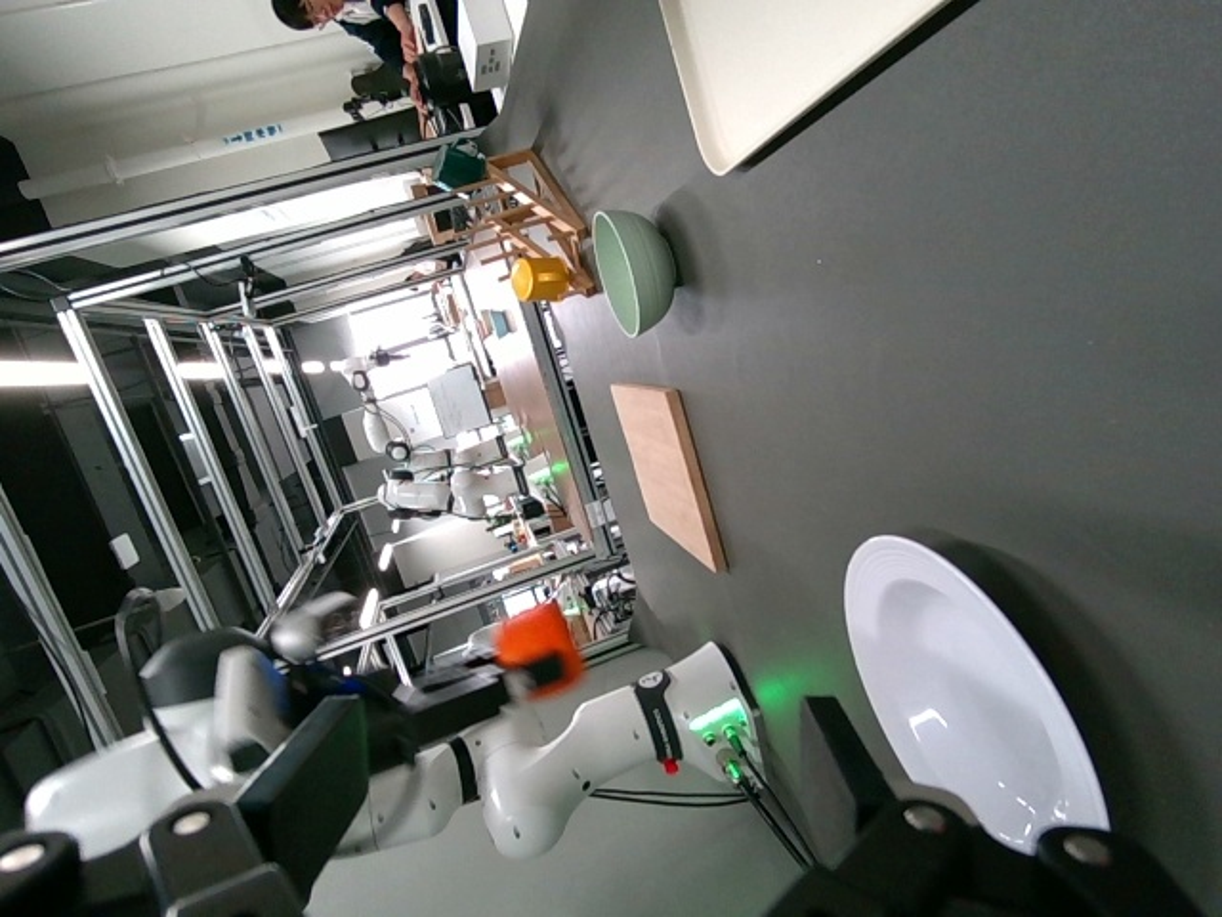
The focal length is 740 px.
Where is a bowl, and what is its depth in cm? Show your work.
Position in the image: (634, 256)
Edges: (620, 211), (653, 325)
Apparent size = √((653 − 620)² + (325 − 211)²) = 119 px
Physical size ≈ 11.6 cm
Distance = focal length × physical size / apparent size = 740 × 11.6 / 119 = 72.1 cm
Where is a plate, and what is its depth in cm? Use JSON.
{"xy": [978, 725], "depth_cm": 46.1}
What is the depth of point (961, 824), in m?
0.104
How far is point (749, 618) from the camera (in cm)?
90.7
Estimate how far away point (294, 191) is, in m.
1.474
